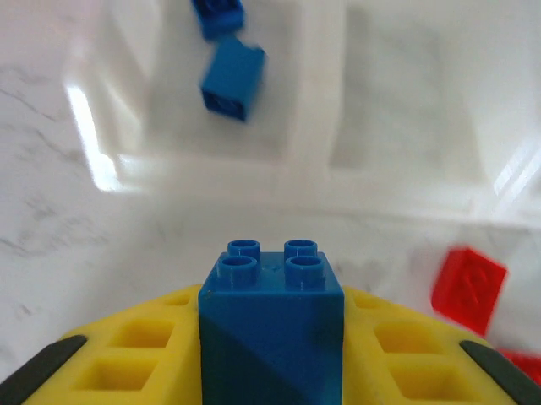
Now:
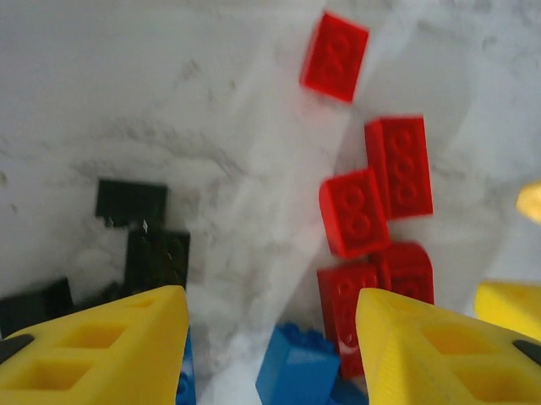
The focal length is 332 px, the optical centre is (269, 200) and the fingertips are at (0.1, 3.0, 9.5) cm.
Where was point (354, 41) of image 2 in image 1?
[492, 277]
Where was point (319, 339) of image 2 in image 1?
out of view
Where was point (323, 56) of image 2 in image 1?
[459, 287]
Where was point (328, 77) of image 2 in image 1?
[462, 307]
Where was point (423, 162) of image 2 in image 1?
out of view
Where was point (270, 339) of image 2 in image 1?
out of view
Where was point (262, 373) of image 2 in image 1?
out of view
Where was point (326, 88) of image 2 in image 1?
[460, 317]
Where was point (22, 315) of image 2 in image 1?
out of view
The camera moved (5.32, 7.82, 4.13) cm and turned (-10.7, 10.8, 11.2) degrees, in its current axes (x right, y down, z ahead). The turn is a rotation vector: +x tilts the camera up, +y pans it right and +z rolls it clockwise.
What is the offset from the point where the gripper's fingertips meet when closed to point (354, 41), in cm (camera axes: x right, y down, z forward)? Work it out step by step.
Same point in image 1: (492, 277)
Lens distortion: small
With the camera's turn undone = (492, 277) rotated by (10.7, -10.8, -11.2) degrees = (412, 176)
Parallax in y = 176 − 41 = 135 px
Pixels from centre = 176 − 200 = -24 px
Depth = (focal length × move down − pixels from centre × move ahead) / parallax = (332 × 7.82 − (-24) × 4.13) / 135 = (2596.24 − (-99.12)) / 135 = 2695.36 / 135 = 20.0 cm
Right of the camera = (x − centre x) × depth / focal length = (354 − 269) × 20.0 / 332 = 5.1 cm
Down from the camera = (y − centre y) × depth / focal length = (41 − 200) × 20.0 / 332 = -9.6 cm
From the fingertips = (right, down, depth) − fingertips = (5.1, -9.6, 20.0) − (0.1, 3.0, 9.5) = (5.0, -12.6, 10.5) cm
Between the fingers? no
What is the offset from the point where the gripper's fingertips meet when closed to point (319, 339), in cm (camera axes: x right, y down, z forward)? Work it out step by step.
Same point in image 1: out of view, so can't triangulate
Estimated depth ≈ 18.8 cm
Right of the camera = (x − centre x) × depth / focal length = (319 − 269) × 18.8 / 332 = 2.8 cm
Down from the camera = (y − centre y) × depth / focal length = (339 − 200) × 18.8 / 332 = 7.9 cm
From the fingertips = (right, down, depth) − fingertips = (2.8, 7.9, 18.8) − (0.1, 3.0, 9.5) = (2.7, 4.9, 9.3) cm
Between the fingers? no
